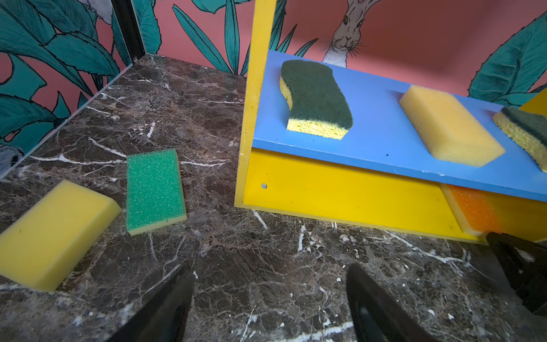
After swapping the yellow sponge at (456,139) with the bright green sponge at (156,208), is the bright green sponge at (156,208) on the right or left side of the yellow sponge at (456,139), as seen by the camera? right
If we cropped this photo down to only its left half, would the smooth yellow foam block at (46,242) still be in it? yes
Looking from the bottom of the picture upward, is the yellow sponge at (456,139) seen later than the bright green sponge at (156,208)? yes
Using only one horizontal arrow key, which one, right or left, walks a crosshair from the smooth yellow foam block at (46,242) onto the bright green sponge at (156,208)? right
